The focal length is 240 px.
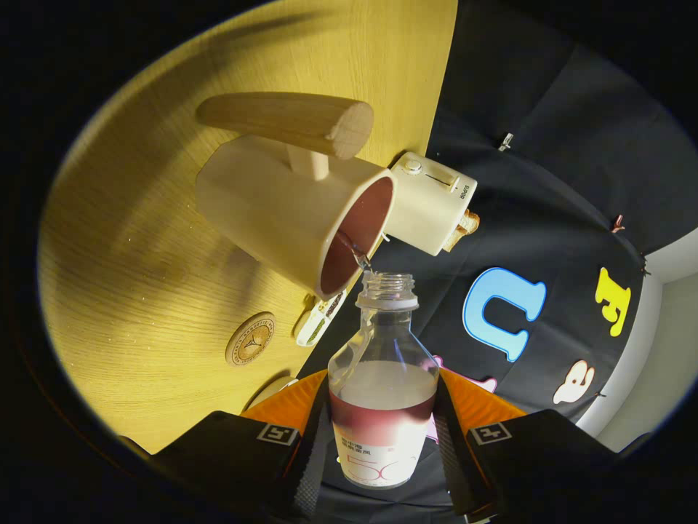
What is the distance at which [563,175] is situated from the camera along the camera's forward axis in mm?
681

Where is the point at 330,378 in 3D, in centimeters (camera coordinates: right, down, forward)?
(-1.2, 6.9, 11.1)

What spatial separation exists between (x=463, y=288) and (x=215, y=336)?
695mm

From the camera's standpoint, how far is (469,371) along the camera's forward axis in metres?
0.60

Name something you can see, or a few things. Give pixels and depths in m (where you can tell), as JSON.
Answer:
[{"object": "round wooden coaster", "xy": [251, 339], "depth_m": 0.247}, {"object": "cream toaster", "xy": [432, 200], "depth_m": 0.365}, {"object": "wooden table", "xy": [134, 240]}, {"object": "cream cup", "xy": [287, 212], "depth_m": 0.089}]

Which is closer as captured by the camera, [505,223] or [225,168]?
[225,168]

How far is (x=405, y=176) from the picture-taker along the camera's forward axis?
378 mm

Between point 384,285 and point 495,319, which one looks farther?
point 495,319

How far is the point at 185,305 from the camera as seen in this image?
0.501 ft

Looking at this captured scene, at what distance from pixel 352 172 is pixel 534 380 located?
0.94 meters

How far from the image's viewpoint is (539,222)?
0.72 meters

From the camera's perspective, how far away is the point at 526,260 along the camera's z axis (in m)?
0.68

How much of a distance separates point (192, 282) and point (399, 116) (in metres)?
0.38

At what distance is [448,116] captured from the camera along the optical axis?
795mm

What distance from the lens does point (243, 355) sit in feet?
0.79

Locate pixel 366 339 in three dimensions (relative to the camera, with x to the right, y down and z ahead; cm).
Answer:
(0.8, 4.3, 11.1)

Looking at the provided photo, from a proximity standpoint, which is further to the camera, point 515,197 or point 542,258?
point 515,197

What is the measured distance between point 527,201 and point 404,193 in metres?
0.75
